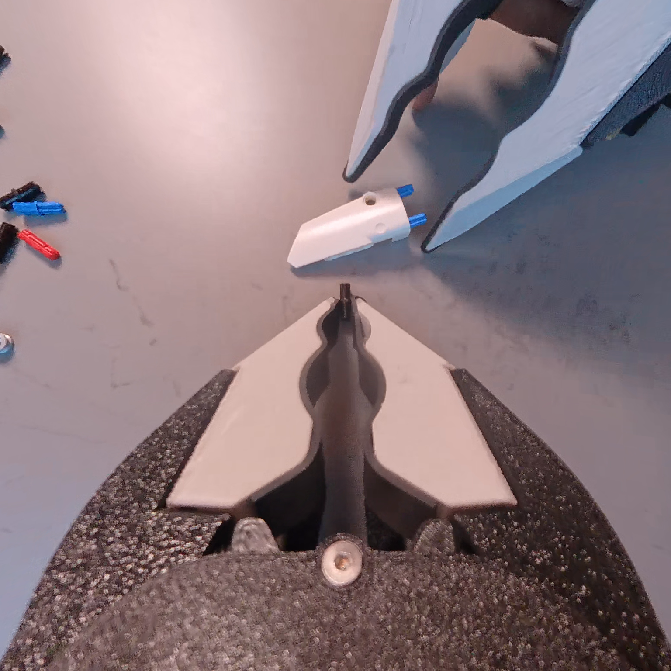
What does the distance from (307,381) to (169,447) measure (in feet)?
0.12

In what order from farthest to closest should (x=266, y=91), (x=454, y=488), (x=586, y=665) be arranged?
(x=266, y=91), (x=454, y=488), (x=586, y=665)

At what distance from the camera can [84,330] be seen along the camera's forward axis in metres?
0.14

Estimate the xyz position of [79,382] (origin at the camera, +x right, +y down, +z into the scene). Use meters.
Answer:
(-0.098, 0.019, 0.141)

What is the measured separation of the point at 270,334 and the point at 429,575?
0.12 metres

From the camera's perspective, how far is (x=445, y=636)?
0.04 m

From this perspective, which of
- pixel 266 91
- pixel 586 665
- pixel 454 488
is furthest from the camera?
pixel 266 91

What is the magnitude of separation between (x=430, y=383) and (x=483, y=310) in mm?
86

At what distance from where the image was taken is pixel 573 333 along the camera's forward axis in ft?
0.53

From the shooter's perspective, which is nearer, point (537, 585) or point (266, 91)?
point (537, 585)

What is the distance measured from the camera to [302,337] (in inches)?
4.35

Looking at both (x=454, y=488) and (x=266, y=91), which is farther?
(x=266, y=91)

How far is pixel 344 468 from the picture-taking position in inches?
5.62

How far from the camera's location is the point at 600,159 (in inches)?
7.18

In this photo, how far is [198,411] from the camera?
0.278 feet

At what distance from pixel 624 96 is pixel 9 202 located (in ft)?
0.73

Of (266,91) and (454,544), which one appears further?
(266,91)

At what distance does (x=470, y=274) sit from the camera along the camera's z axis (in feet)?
0.54

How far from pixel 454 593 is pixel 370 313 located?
0.09 metres

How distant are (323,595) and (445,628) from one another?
17mm

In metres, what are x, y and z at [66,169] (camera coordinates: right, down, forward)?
(-0.114, -0.070, 0.157)

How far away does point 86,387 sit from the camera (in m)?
0.14

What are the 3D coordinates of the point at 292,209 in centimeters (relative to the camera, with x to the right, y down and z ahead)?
(-1.9, -5.7, 16.3)
